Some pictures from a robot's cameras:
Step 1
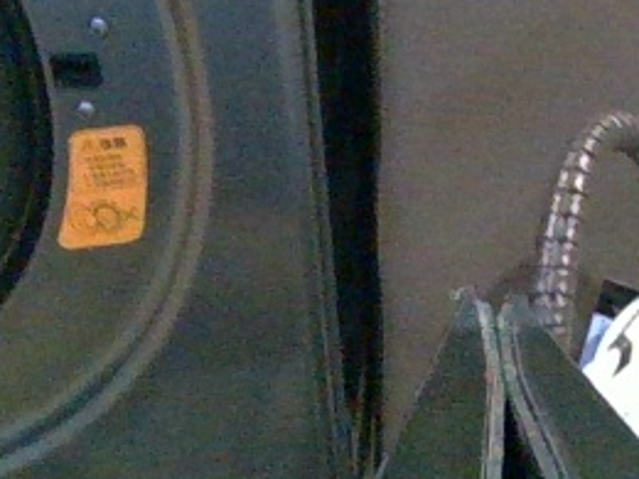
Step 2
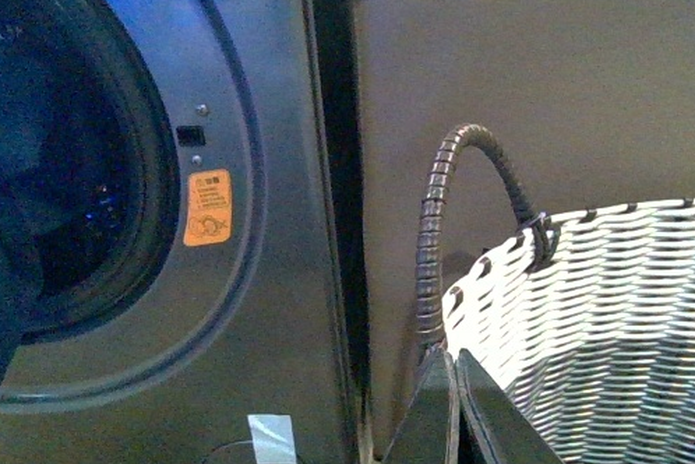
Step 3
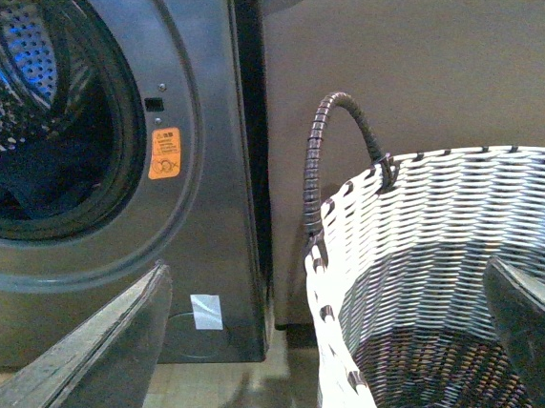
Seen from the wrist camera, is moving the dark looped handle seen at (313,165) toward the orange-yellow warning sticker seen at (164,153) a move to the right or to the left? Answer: Left
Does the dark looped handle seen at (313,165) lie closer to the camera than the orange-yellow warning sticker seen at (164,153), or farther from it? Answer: Closer
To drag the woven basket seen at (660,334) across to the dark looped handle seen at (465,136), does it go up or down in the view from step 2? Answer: Up
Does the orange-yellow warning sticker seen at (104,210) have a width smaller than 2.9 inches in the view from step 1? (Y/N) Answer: Y
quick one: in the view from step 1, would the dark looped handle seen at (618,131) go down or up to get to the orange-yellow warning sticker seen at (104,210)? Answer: Down
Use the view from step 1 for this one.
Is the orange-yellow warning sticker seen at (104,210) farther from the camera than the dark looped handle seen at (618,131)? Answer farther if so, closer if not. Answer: Farther
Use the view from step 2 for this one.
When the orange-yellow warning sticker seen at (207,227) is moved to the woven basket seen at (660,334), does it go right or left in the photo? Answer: Right
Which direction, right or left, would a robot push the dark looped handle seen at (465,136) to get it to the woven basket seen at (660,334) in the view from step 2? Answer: Right
